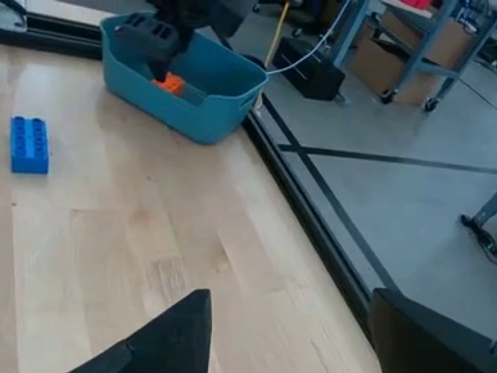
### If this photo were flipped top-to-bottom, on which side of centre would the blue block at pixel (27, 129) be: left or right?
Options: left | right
left

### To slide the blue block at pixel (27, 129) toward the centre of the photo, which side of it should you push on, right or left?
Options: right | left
left

